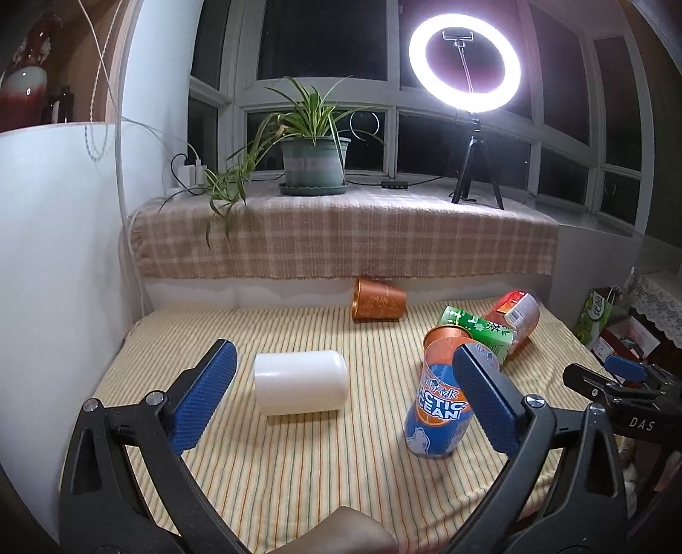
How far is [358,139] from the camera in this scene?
1.089 metres

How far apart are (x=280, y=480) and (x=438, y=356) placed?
191 mm

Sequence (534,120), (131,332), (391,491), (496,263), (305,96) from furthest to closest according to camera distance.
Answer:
(534,120)
(496,263)
(305,96)
(131,332)
(391,491)

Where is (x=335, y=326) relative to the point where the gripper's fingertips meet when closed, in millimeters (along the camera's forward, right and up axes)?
(301, -11, -61)

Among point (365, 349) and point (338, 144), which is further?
point (338, 144)

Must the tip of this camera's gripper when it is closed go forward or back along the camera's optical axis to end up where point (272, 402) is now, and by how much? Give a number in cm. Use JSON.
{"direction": "forward", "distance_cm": 10.2}

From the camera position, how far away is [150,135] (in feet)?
1.377

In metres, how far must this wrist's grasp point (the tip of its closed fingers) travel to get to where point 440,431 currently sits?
0.147

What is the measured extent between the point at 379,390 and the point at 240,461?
0.189m

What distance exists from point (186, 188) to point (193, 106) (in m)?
0.448

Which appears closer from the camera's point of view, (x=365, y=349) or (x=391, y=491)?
(x=391, y=491)

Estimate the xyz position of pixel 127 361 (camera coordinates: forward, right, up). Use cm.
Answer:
(29.6, -34.5, -14.7)

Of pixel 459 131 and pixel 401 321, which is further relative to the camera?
pixel 459 131

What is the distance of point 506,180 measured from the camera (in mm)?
1190

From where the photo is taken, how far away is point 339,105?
0.990m

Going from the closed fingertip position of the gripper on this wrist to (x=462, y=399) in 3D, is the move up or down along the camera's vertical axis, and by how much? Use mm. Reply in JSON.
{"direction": "down", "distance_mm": 65}

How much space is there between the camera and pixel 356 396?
29.5 cm

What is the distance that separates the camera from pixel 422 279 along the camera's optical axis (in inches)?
18.92

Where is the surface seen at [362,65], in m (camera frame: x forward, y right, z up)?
(0.914, 0.092, 0.911)

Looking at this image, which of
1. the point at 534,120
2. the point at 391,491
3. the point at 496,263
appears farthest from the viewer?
the point at 534,120

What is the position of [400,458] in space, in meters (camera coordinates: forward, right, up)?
(0.213, 0.059, -0.194)

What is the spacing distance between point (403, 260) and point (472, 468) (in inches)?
13.84

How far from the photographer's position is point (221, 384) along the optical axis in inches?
3.41

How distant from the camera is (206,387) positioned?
0.076 metres

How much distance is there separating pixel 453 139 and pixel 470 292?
931mm

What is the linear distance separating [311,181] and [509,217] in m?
0.400

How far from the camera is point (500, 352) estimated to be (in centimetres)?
30.5
